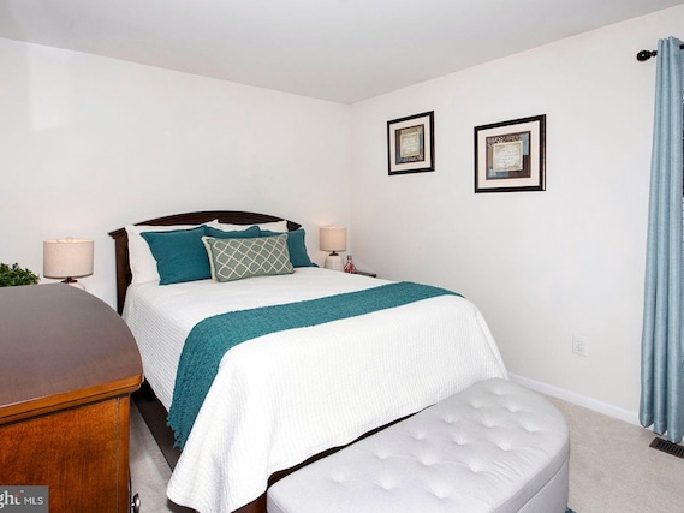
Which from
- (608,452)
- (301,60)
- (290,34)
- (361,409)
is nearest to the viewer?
(361,409)

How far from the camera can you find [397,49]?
121 inches

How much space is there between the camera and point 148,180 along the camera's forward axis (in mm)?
3512

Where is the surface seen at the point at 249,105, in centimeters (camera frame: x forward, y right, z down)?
(398, -83, -136)

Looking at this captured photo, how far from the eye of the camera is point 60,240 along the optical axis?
2.96 metres

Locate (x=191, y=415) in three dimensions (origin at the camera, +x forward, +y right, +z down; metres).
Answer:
(1.80, -0.61, 0.64)

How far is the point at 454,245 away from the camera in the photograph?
3.68m

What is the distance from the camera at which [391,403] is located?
2.00 metres

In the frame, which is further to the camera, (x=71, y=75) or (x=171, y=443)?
(x=71, y=75)

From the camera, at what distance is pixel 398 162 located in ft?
13.6

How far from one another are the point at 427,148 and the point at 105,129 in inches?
100

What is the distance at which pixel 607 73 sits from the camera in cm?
270

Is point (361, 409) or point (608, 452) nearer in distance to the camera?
point (361, 409)

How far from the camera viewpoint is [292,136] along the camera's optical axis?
4.28 metres

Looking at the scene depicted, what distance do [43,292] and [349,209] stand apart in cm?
351

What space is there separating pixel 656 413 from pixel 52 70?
14.3 feet

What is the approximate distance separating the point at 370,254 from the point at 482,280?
4.43ft

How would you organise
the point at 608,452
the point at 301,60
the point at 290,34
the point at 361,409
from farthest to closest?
the point at 301,60
the point at 290,34
the point at 608,452
the point at 361,409

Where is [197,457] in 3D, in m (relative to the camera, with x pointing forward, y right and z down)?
(1.64, -0.53, 0.74)

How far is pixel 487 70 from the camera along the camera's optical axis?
11.0 feet

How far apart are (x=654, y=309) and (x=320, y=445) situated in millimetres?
1979

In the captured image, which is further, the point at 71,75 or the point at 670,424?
the point at 71,75

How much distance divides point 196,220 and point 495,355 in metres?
2.51
